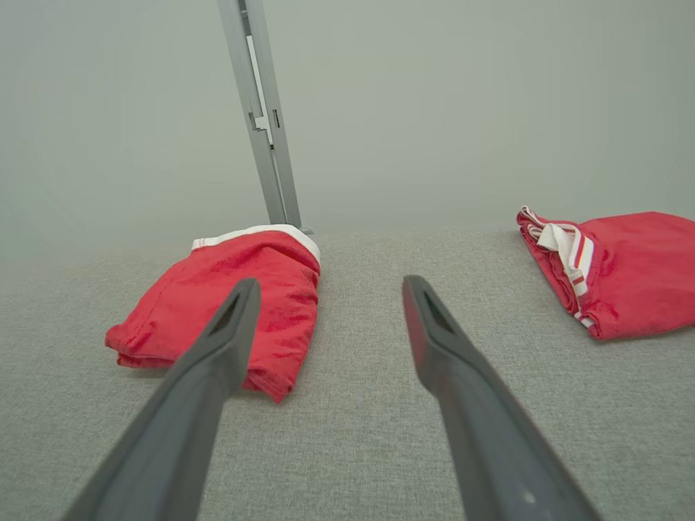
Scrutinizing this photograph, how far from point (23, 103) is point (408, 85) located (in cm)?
82.8

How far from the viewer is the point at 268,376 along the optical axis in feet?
0.743

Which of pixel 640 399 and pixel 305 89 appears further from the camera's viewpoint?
pixel 305 89

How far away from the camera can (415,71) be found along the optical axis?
2.185ft

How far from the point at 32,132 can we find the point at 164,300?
2.630 ft

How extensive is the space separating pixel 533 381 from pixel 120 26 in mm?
867

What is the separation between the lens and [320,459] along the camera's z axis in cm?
20.7

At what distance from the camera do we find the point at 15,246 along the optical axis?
0.892 m

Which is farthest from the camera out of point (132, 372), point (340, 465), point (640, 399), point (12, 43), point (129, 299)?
point (12, 43)

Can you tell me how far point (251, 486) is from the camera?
0.196 meters

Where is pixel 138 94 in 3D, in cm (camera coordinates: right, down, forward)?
(-43.1, -34.4, 70.1)

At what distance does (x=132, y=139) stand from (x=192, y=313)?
0.676m

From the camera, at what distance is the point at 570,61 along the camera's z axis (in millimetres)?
647

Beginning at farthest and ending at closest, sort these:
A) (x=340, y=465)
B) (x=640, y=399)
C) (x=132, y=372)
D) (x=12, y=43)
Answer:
1. (x=12, y=43)
2. (x=132, y=372)
3. (x=640, y=399)
4. (x=340, y=465)

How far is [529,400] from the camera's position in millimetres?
229

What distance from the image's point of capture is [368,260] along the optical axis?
1.302 feet

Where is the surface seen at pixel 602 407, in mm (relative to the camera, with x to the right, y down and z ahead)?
(151, 88, 221)

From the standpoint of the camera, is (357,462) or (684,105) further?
(684,105)

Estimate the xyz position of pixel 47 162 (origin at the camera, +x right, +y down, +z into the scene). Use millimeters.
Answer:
(-708, -232, 776)

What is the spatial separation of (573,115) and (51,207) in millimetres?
1182

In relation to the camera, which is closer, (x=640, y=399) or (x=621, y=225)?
(x=640, y=399)

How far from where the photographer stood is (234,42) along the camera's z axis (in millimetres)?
654

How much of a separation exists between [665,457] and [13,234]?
1276 mm
